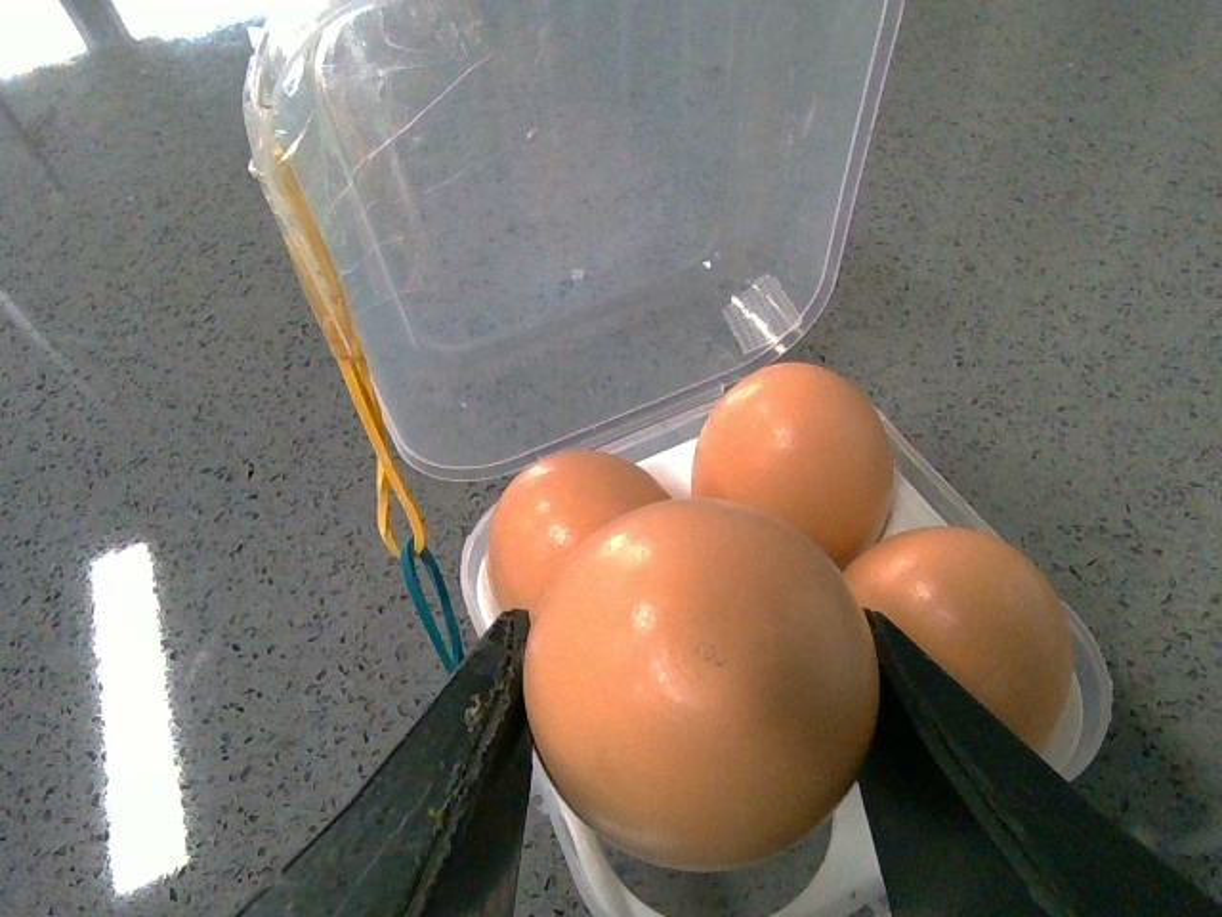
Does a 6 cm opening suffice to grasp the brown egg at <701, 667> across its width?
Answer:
yep
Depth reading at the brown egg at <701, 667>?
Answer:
In camera coordinates, the brown egg at <701, 667> has a depth of 7.7 cm.
